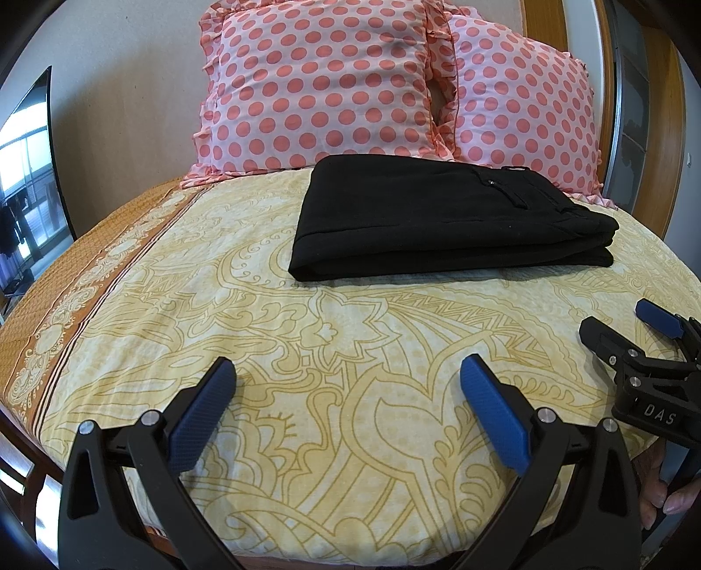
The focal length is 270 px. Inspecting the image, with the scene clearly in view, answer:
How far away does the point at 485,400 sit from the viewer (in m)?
0.083

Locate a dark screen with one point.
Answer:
(26, 176)

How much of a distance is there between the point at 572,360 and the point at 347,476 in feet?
0.440

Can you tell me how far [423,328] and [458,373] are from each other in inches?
1.25

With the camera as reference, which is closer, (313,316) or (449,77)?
(313,316)

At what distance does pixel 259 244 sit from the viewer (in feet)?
0.687

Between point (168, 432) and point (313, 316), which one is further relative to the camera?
point (313, 316)

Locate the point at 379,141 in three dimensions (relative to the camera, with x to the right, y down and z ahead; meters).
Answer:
(0.049, -0.241, 0.401)

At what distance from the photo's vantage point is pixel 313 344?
0.128 m

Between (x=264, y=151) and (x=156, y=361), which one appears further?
(x=264, y=151)

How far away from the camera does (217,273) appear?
17.7cm

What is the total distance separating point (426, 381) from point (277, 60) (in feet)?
1.713

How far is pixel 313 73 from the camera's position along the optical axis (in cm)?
34.9

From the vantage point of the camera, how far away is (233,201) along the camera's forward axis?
0.305m

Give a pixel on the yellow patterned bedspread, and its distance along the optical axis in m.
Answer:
(307, 351), 0.125 m

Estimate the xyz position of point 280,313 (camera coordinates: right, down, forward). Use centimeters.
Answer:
(-3.9, 1.5, 14.6)

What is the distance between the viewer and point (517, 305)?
0.147 meters

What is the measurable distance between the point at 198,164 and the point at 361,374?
0.558m

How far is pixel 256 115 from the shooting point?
371mm
